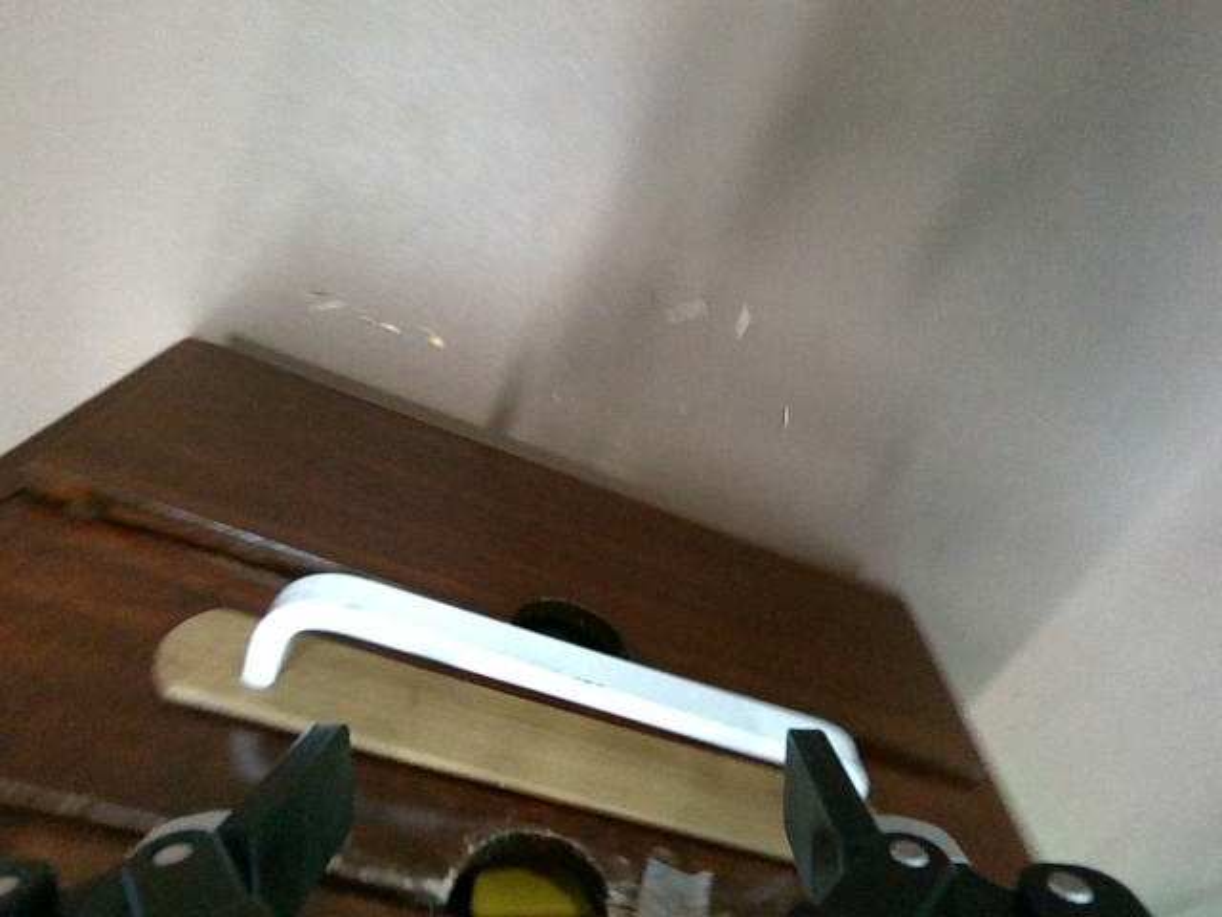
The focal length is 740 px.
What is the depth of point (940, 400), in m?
0.312
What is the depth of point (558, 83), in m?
0.254
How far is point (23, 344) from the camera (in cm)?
29.7
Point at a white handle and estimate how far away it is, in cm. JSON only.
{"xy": [545, 660], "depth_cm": 17.6}
